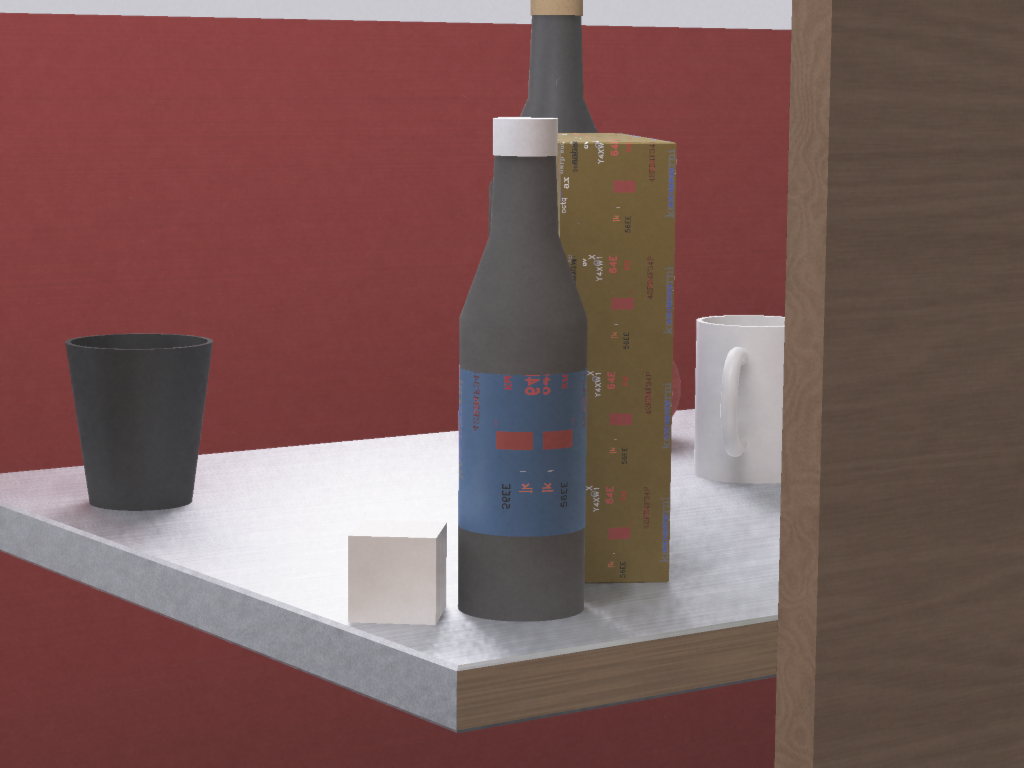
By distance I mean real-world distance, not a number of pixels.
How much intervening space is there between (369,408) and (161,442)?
1.860ft

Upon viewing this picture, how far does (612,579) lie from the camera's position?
1.230 metres

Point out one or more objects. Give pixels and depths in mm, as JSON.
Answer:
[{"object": "cube", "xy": [397, 572], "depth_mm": 1134}, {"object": "mug", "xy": [739, 398], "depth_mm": 1526}]

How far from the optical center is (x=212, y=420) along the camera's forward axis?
1892 mm

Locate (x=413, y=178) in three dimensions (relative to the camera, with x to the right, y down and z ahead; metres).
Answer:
(-0.079, -0.164, 1.974)

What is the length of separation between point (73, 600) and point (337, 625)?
0.745 metres

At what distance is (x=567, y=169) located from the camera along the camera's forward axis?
120.2cm

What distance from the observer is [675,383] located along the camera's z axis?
5.542 feet

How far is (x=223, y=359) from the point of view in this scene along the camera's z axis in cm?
189.2

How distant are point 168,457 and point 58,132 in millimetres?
456

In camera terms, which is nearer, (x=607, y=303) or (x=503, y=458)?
(x=503, y=458)

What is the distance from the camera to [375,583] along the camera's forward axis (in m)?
1.136

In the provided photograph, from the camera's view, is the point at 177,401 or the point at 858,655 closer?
the point at 858,655

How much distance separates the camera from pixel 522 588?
1.142 m

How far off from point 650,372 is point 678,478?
338 mm

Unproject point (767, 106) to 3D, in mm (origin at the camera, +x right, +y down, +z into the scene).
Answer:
(225, -245, 2180)

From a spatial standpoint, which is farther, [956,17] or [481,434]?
[481,434]

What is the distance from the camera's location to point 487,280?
113.8 centimetres
